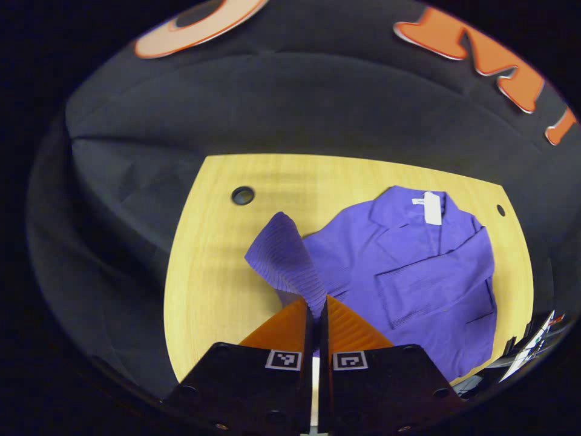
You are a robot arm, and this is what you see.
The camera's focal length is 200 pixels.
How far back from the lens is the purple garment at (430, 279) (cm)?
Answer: Somewhere near 33.1 cm.
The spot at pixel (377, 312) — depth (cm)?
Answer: The camera is 31.1 cm from the spot at pixel (377, 312).
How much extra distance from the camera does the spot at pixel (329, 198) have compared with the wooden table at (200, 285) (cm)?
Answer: I'd say 9.6 cm.
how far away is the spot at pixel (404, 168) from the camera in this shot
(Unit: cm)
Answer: 50.0 cm or so.
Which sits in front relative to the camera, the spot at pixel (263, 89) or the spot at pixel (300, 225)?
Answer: It's the spot at pixel (263, 89).
